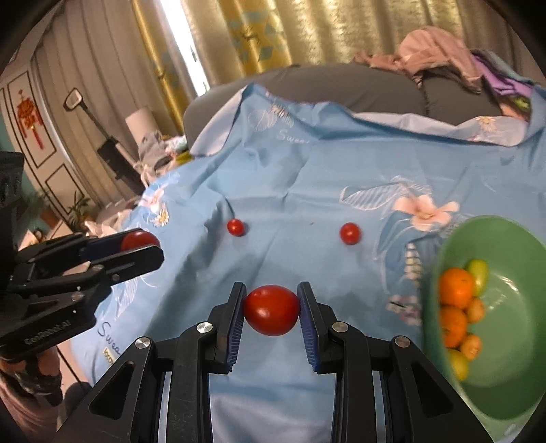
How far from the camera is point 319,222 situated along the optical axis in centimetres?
29.8

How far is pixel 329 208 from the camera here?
295 mm

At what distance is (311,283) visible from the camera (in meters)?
0.236

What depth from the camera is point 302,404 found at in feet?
0.414

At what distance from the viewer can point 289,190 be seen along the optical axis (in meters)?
0.318

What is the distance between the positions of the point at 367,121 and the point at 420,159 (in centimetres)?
17.1

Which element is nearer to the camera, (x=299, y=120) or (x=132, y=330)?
(x=132, y=330)

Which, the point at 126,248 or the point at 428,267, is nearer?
the point at 126,248

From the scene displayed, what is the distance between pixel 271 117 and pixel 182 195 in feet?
1.033

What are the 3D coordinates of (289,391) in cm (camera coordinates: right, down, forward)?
(1.6, 14.1, 14.9)

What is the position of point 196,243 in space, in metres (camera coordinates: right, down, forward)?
(-0.110, 0.014, 0.291)

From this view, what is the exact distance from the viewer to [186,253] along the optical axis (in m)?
0.281

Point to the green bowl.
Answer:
(512, 392)

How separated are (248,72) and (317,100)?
62.6cm

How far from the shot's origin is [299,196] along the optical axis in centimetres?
31.1

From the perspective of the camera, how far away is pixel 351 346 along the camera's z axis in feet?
0.215

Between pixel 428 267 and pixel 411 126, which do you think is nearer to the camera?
pixel 428 267

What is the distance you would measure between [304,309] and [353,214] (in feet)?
0.719
